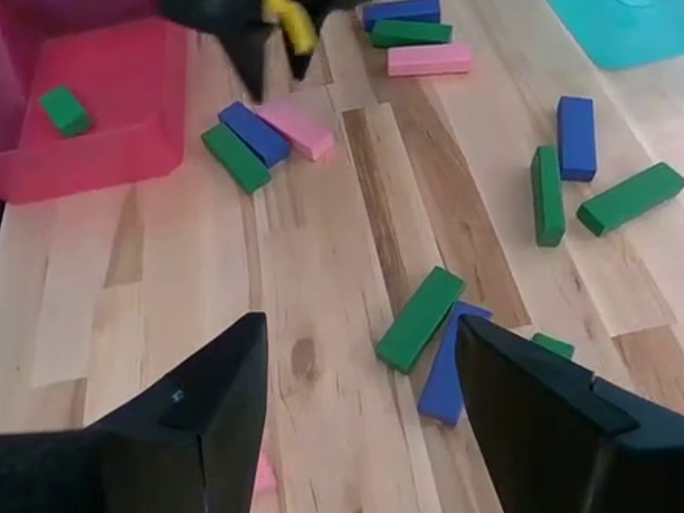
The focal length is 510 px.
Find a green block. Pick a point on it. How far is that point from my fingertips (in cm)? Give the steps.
Where the fingertips would meet: pixel (378, 334), depth ≈ 10.9 cm
Green block: pixel (400, 347), depth ≈ 32.2 cm
Forward = object depth - fingertip depth = 32.2 - 10.9 = 21.3 cm
Right of the fingertips ≈ 3.5 cm
Down from the fingertips ≈ 4.5 cm
Total distance = sqrt(forward^2 + right^2 + down^2) = sqrt(21.3^2 + 3.5^2 + 4.5^2) = 22.0 cm
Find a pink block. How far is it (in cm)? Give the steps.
Location: (428, 59)
Edge pixels: (388, 62), (470, 57)
Size in the image = sqrt((470 - 388)^2 + (62 - 57)^2) = 82 px
Real size ≈ 7.3 cm
Depth = focal length * real size / size in the image = 510 * 7.3 / 82 = 45.4 cm
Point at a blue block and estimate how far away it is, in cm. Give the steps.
Location: (576, 109)
Edge pixels: (557, 139), (594, 137)
Size in the image = sqrt((594 - 557)^2 + (139 - 137)^2) = 37 px
Real size ≈ 2.7 cm
Depth = focal length * real size / size in the image = 510 * 2.7 / 37 = 37.2 cm
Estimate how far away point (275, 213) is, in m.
0.407
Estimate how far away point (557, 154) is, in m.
0.396
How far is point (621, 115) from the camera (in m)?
0.410
